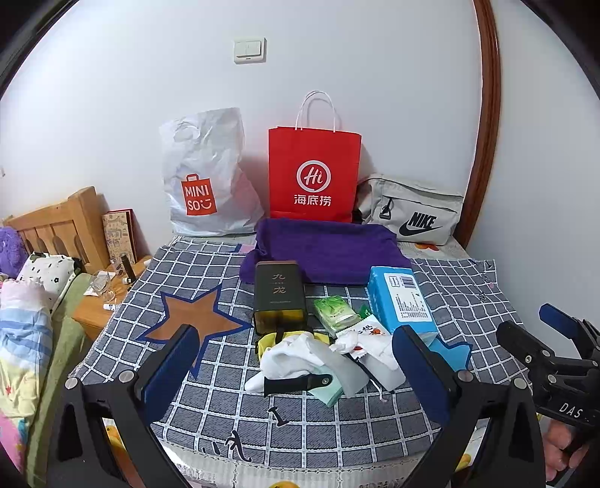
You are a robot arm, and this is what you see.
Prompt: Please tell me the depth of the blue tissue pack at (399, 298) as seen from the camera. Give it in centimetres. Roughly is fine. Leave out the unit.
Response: 35

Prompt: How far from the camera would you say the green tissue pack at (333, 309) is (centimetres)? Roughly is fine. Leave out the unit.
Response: 38

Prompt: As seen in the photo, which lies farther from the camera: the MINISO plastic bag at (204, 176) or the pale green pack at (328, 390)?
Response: MINISO plastic bag

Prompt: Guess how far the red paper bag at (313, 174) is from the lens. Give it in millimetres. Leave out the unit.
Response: 548

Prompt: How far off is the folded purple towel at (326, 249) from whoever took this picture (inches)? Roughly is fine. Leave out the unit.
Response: 22

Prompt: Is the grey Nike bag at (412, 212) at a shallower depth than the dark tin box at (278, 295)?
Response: No.

